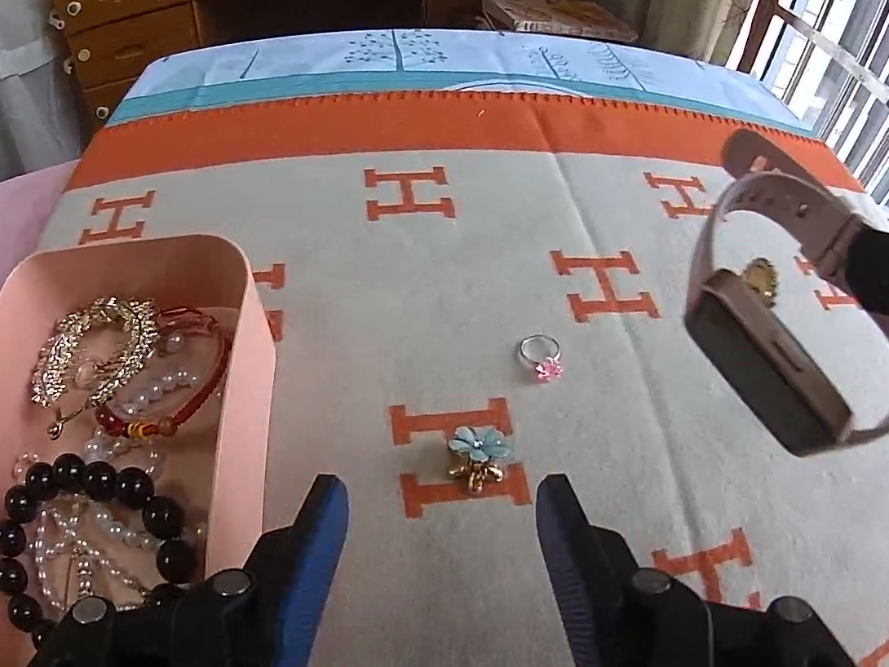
Working rightmost-first in the camera view, which should be grasped before the other, the watch or the charm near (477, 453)?
the watch

An arm moving in from the image's right side grabs the first object it reaches horizontally. Which is it, the charm or the watch?
the watch

